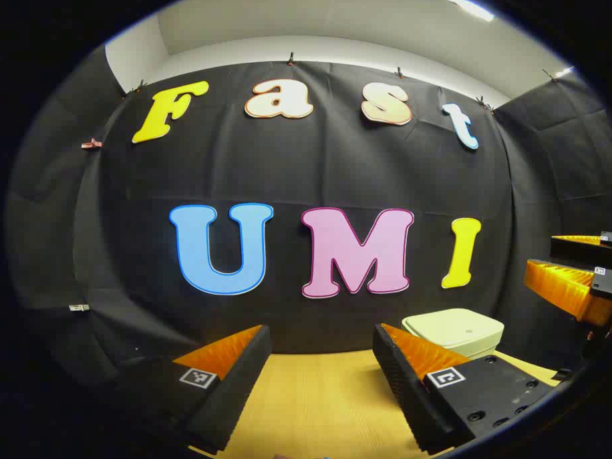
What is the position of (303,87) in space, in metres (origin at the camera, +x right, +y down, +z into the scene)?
(-0.018, -0.583, 0.619)

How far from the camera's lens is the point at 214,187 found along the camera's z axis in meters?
0.599

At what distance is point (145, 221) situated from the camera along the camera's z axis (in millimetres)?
586

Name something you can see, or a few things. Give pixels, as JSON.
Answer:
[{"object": "garbage bin", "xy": [455, 331]}]

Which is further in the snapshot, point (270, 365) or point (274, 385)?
point (270, 365)

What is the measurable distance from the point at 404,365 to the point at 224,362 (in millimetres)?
94

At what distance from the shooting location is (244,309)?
0.610 metres

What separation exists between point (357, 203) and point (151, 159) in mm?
740

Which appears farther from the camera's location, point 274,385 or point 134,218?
point 134,218

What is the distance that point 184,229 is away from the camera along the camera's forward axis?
0.588 m

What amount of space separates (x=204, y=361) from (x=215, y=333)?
2.204ft

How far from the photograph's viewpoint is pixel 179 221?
23.16 inches

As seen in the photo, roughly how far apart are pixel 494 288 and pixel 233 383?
3.457 ft

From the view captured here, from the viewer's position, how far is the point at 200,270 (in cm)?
58.7

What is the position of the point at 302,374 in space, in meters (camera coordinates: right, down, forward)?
(-0.021, 0.545, 0.559)

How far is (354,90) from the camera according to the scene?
0.630 m

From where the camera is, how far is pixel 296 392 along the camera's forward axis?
17.87 inches
